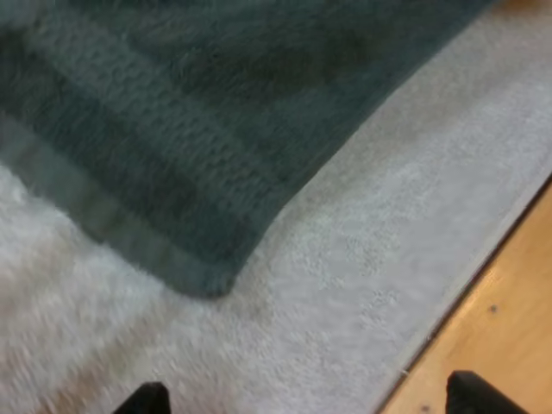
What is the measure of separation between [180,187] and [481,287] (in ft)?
0.529

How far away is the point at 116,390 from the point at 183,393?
0.084 feet

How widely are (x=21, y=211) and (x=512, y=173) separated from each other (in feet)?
0.816

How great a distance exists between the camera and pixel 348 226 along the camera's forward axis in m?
0.255

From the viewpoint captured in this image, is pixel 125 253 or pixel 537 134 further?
pixel 537 134

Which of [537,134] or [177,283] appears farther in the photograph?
[537,134]

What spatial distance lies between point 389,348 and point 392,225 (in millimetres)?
59

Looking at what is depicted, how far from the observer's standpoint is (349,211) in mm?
257

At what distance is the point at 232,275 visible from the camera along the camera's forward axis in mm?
230

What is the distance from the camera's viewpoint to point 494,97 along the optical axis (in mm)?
305

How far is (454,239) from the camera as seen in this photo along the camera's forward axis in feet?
0.898

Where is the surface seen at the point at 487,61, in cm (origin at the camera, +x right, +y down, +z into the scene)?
(11.7, -9.0, 30.9)

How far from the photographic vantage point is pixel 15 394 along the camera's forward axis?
194 millimetres

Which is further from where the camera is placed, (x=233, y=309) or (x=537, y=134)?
(x=537, y=134)

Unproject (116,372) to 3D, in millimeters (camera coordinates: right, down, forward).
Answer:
(-67, 61, 207)

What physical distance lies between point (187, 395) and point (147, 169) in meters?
0.095

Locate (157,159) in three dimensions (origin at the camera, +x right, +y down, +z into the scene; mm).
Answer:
(-56, -24, 228)

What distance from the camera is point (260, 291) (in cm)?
23.3

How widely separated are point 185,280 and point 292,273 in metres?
0.049

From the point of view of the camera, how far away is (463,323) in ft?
0.869

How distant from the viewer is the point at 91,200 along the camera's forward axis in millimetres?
217
